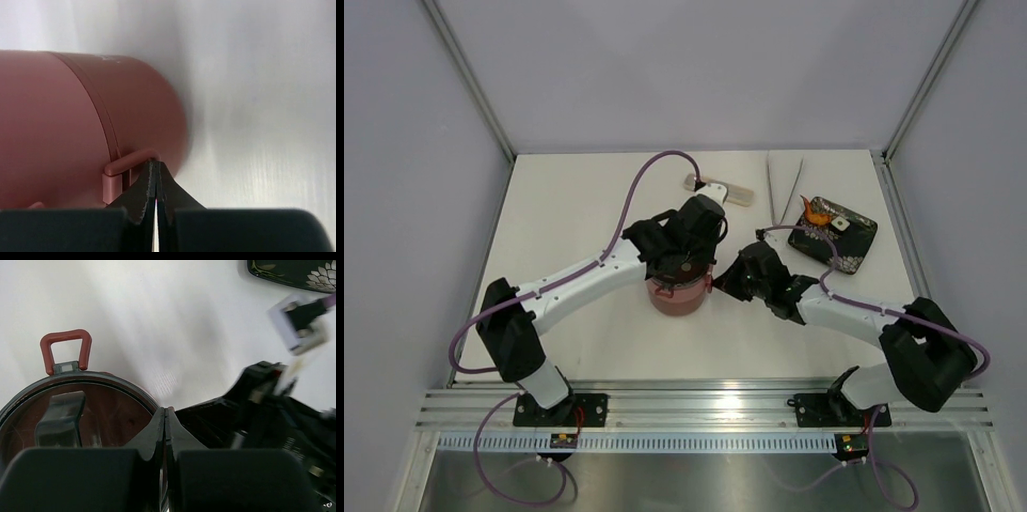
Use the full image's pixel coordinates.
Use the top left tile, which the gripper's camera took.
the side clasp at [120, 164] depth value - 5.2 inches
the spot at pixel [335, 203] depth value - 6.1 inches
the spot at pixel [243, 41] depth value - 6.9 inches
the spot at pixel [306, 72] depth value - 6.1 inches
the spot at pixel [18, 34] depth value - 16.2 inches
